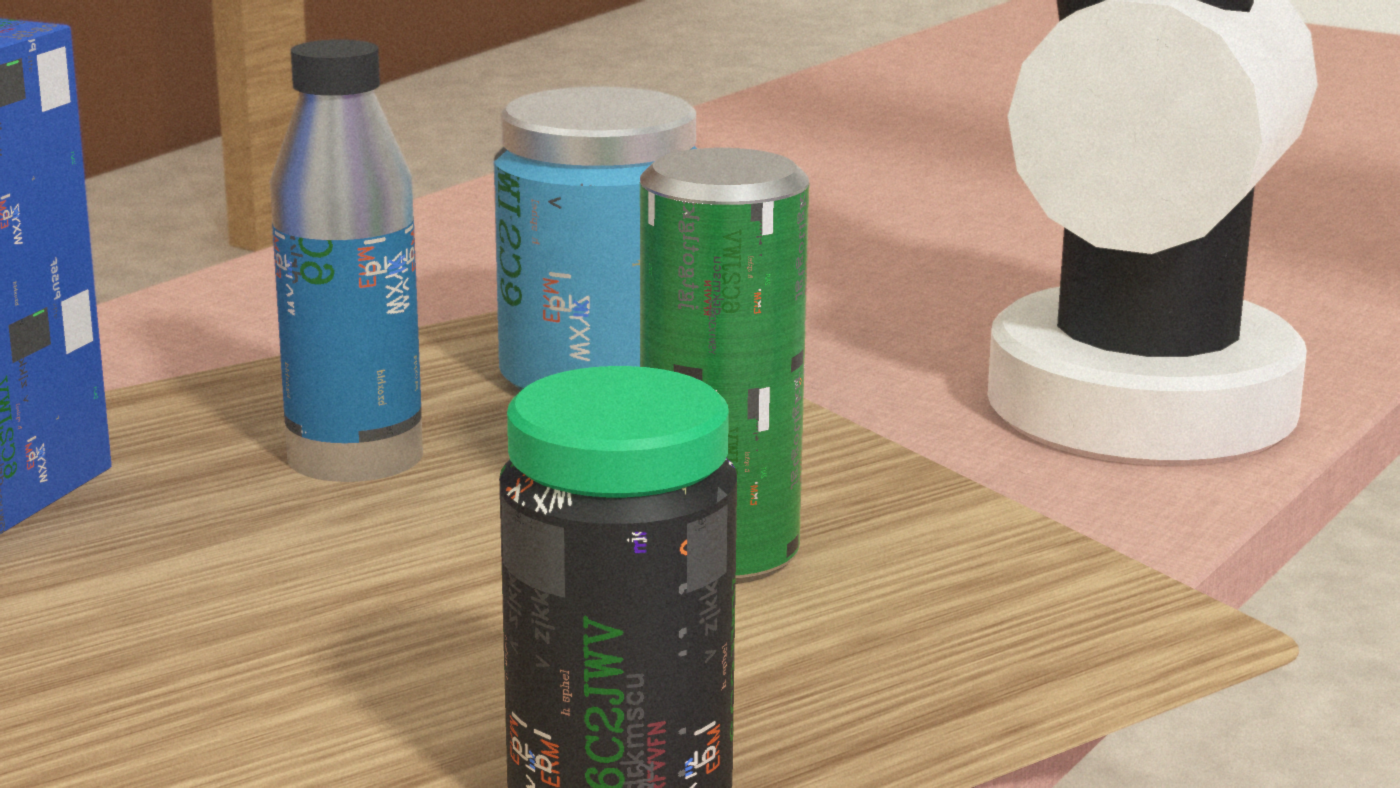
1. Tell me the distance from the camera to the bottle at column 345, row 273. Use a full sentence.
Seen from the camera, the bottle at column 345, row 273 lies at a depth of 76.9 cm.
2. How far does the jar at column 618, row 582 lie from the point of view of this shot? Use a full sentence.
From the viewpoint of this photo, the jar at column 618, row 582 is 54.0 cm away.
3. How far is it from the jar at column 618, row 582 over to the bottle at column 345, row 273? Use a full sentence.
A straight line from the jar at column 618, row 582 to the bottle at column 345, row 273 would be 26.6 cm long.
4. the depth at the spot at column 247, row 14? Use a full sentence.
Looking through the camera, the spot at column 247, row 14 is about 337.6 cm away.
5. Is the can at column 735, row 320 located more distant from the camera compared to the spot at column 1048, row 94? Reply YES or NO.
NO.
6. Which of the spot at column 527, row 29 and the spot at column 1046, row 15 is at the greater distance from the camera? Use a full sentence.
For the spot at column 527, row 29 versus the spot at column 1046, row 15, the deeper object is the spot at column 527, row 29.
